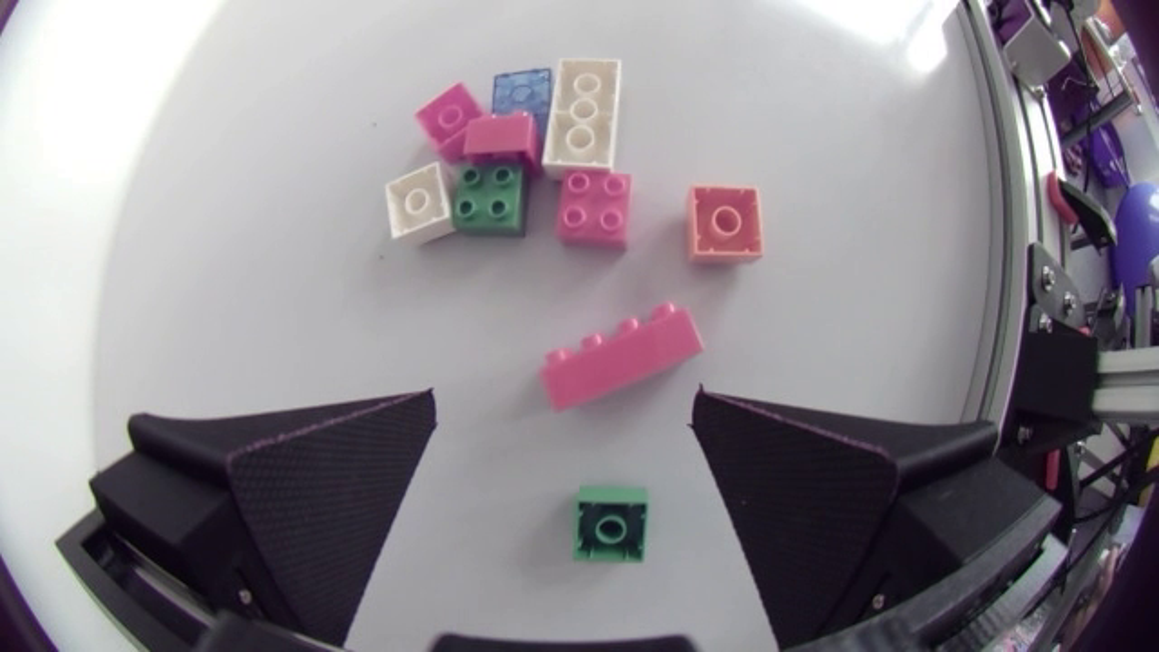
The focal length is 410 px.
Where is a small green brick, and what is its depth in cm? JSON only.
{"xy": [489, 189], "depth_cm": 18.7}
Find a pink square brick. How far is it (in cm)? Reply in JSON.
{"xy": [598, 191], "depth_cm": 17.8}
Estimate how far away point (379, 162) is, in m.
0.222
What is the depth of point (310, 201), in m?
0.228
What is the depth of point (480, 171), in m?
0.189
